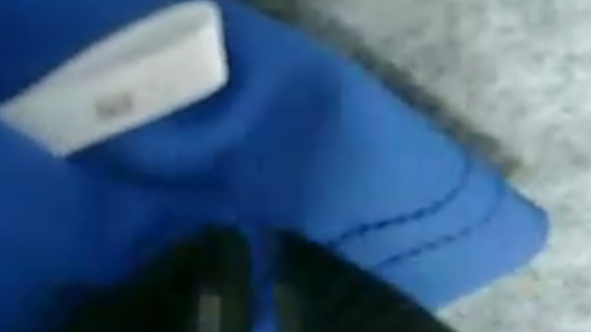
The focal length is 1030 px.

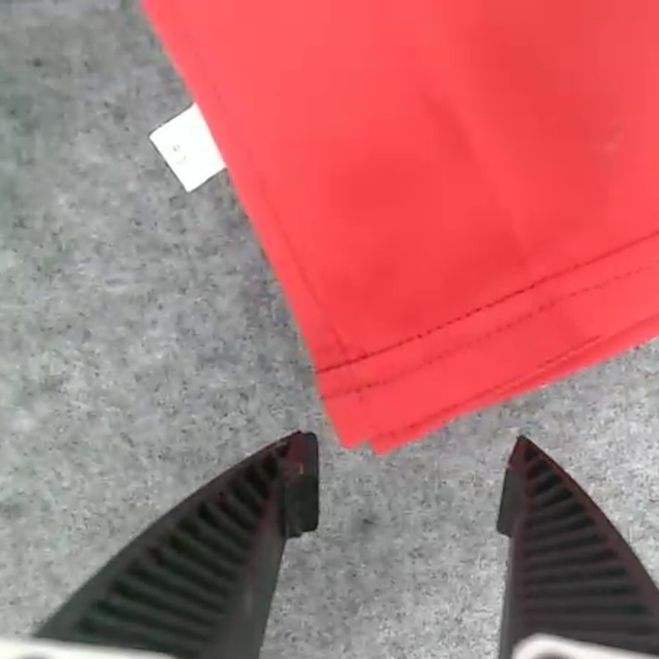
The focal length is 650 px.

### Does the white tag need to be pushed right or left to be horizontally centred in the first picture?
right

